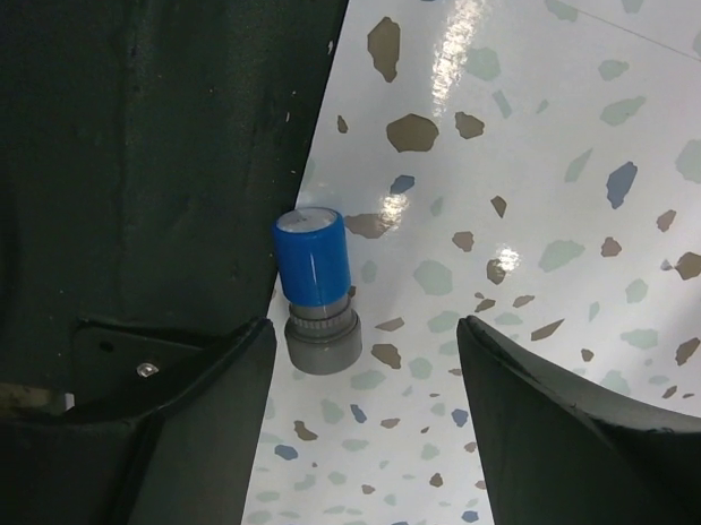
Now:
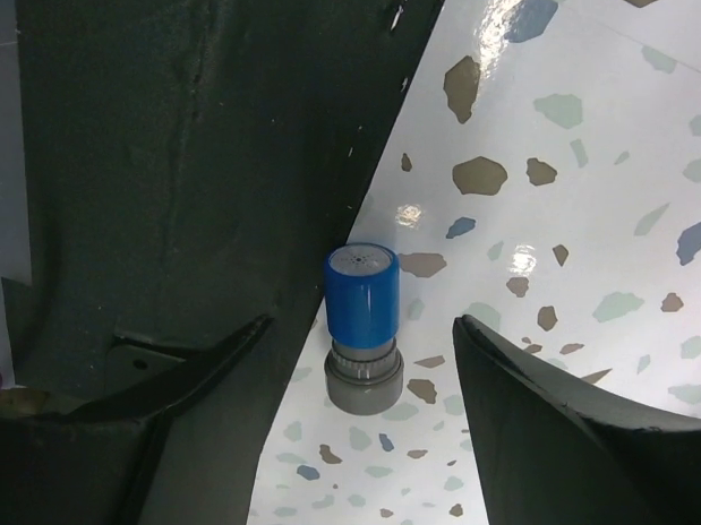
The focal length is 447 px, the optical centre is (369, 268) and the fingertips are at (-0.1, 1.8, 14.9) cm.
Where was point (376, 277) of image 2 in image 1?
[321, 232]
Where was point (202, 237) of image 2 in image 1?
[155, 211]
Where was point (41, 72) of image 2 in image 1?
out of view
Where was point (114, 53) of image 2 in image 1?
[52, 32]
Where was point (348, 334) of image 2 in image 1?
[302, 293]
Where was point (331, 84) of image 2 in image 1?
[261, 51]
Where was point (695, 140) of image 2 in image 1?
[607, 85]
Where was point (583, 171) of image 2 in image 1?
[509, 122]
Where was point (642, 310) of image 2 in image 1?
[584, 257]
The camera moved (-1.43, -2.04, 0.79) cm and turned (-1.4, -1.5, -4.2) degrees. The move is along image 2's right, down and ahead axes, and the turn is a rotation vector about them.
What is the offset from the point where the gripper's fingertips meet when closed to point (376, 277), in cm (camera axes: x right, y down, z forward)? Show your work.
Match in image 1: (321, 232)
Lens distortion: small
Corrected for the turn = (321, 232) rotated by (1.4, 1.5, 4.2) degrees = (336, 218)
Shift in y = 218 - 277 = -59 px
Pixels from centre = 218 - 268 = -50 px
Depth = (focal length · move down - pixels from centre · move ahead) / shift = (447 · (-2.04) - (-50) · 0.79) / (-59) = (-911.88 - (-39.5)) / (-59) = -872.38 / (-59) = 14.8 cm
Right of the camera = (x - centre x) · depth / focal length = (376 - 369) · 14.8 / 447 = 0.2 cm
Down from the camera = (y - centre y) · depth / focal length = (277 - 268) · 14.8 / 447 = 0.3 cm
From the fingertips = (right, down, depth) - fingertips = (0.2, 0.3, 14.8) - (-0.1, 1.8, 14.9) = (0.3, -1.5, -0.1) cm
Between the fingers? maybe
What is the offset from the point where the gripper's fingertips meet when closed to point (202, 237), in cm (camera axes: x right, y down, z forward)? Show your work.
Match in image 1: (155, 211)
Lens distortion: small
Corrected for the turn = (155, 211) rotated by (1.4, 1.5, 4.2) degrees = (173, 186)
Shift in y = 186 - 237 = -51 px
Pixels from centre = 186 - 268 = -82 px
Depth = (focal length · move down - pixels from centre · move ahead) / shift = (447 · (-2.04) - (-82) · 0.79) / (-51) = (-911.88 - (-64.78)) / (-51) = -847.1 / (-51) = 16.6 cm
Right of the camera = (x - centre x) · depth / focal length = (202 - 369) · 16.6 / 447 = -6.2 cm
Down from the camera = (y - centre y) · depth / focal length = (237 - 268) · 16.6 / 447 = -1.2 cm
From the fingertips = (right, down, depth) - fingertips = (-6.2, -1.2, 16.6) - (-0.1, 1.8, 14.9) = (-6.1, -3.0, 1.7) cm
Between the fingers? no
